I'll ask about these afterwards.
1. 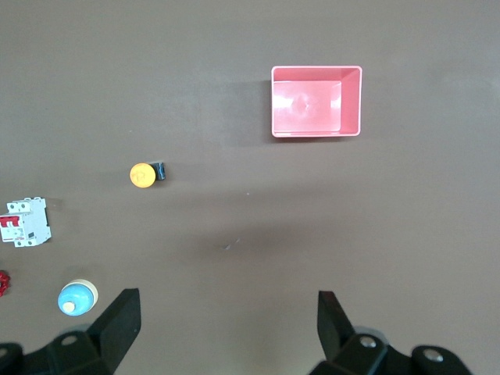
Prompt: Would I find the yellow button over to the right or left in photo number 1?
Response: left

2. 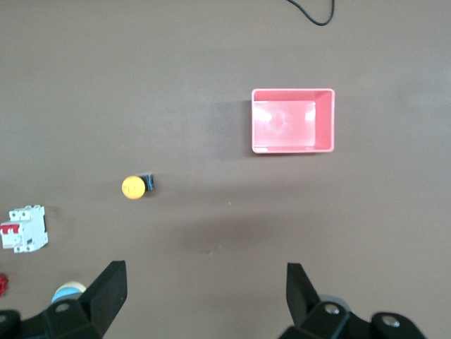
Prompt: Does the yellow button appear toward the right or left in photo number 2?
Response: left

